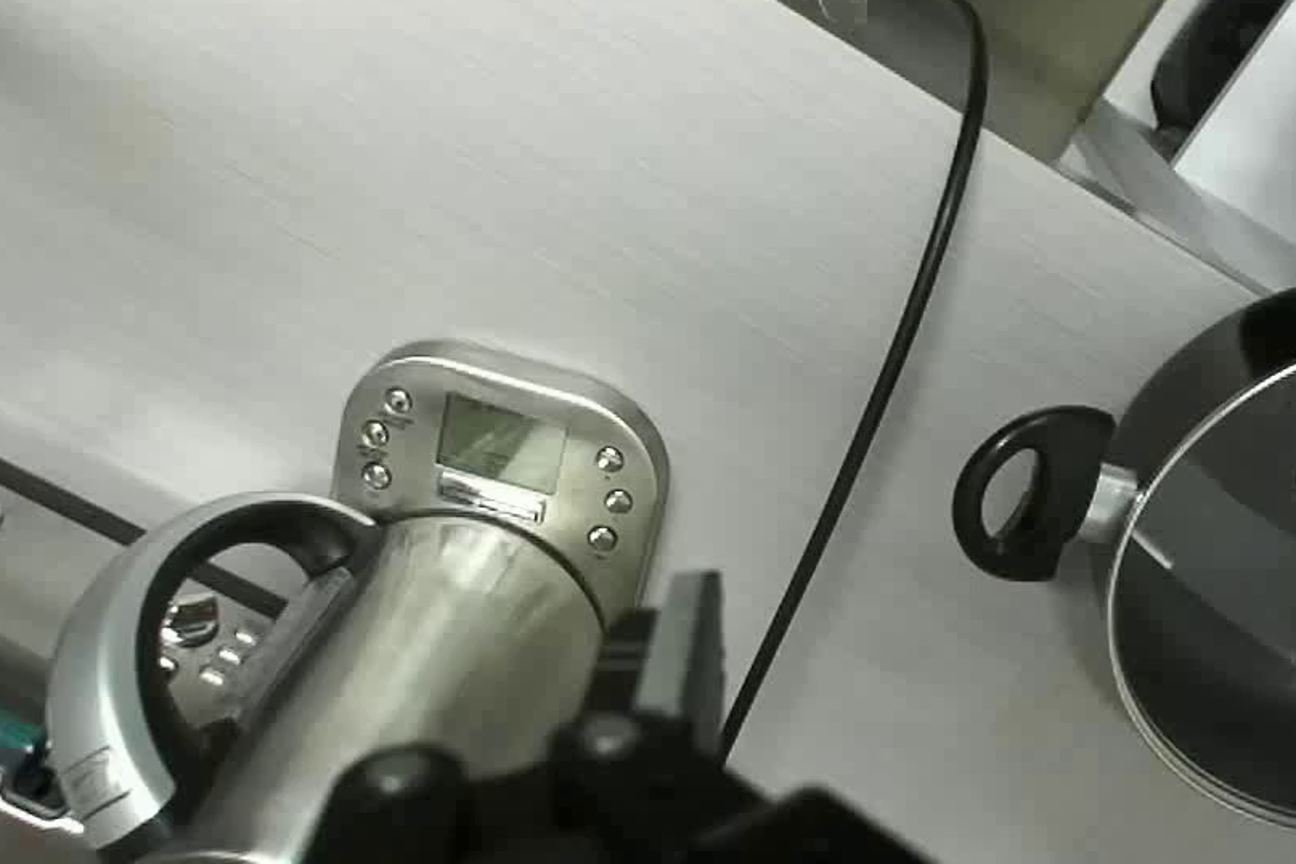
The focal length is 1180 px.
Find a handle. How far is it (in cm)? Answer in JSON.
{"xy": [1068, 432], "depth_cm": 47.5}
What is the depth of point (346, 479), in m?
0.622
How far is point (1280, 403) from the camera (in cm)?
54.1
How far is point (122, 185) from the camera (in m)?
0.581
